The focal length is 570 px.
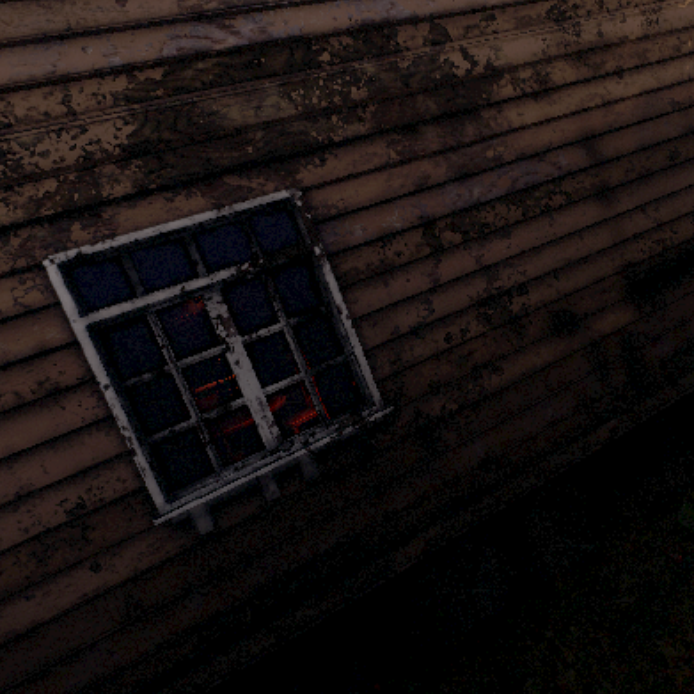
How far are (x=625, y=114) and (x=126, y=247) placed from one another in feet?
12.6

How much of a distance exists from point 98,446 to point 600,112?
13.9ft

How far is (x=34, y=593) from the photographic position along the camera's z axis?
3.14 metres

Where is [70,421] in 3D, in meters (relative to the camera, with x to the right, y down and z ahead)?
(-1.40, 0.38, 3.19)

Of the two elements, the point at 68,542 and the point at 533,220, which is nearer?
the point at 68,542

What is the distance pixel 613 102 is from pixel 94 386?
423 cm

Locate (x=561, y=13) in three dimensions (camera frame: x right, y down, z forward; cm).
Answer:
(167, -258, 419)

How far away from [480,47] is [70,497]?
3.84 meters

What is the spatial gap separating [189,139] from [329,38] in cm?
113

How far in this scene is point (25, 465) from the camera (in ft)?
10.3

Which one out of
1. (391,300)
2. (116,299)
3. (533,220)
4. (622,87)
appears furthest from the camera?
(116,299)

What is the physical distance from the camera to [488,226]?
3.95m

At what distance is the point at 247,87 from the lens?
3.48m

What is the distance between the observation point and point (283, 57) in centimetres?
356

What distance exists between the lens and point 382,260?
371 cm

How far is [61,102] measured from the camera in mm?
3221

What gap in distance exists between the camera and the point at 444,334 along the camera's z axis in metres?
3.84

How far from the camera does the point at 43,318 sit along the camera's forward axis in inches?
125

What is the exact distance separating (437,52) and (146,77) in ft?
6.13

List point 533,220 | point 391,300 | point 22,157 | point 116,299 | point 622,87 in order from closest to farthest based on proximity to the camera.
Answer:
1. point 22,157
2. point 391,300
3. point 533,220
4. point 622,87
5. point 116,299

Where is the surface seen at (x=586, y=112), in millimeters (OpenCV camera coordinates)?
(1902, -1850, 4243)

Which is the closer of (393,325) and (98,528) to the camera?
(98,528)

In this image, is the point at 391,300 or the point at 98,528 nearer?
the point at 98,528
